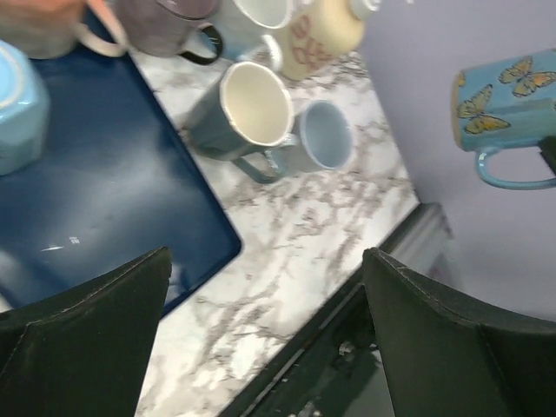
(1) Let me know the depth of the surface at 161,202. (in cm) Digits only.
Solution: 37.1
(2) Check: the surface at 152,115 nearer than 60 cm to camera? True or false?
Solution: true
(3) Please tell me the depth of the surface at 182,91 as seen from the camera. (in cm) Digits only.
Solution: 40.3
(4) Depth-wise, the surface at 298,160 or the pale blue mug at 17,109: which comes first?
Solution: pale blue mug at 17,109
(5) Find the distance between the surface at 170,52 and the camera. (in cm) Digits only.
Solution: 38.0
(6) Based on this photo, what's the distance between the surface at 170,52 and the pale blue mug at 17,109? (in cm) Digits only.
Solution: 20.7
